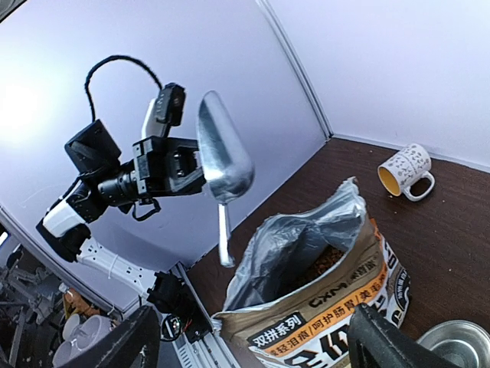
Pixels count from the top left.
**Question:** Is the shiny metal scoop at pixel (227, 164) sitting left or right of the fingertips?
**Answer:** left

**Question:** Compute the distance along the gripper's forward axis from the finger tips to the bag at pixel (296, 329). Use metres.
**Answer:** 0.083

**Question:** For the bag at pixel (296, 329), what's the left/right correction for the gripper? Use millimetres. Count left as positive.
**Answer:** -44

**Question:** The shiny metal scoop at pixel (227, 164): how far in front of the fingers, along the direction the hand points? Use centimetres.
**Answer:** 16.2

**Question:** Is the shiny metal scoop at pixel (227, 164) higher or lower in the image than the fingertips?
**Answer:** higher

